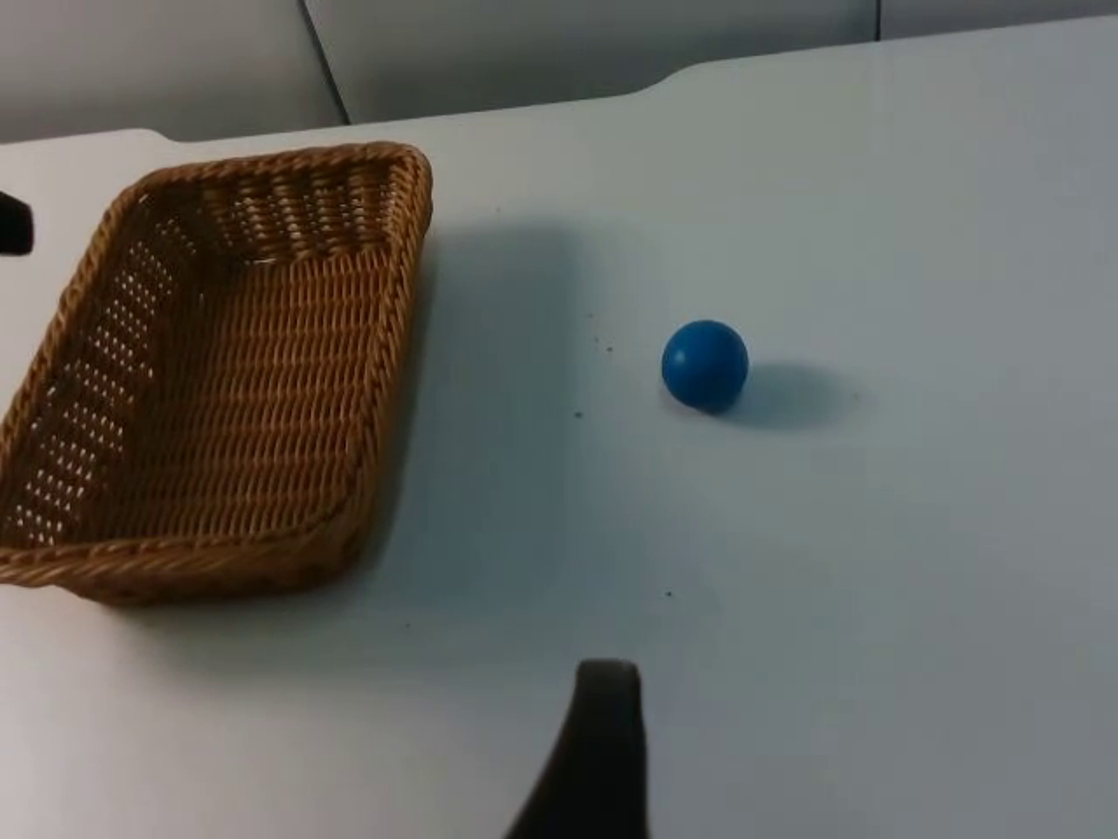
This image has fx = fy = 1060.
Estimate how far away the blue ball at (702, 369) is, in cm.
51.2
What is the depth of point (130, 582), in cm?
49.1
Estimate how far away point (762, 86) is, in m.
0.724
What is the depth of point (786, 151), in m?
0.670
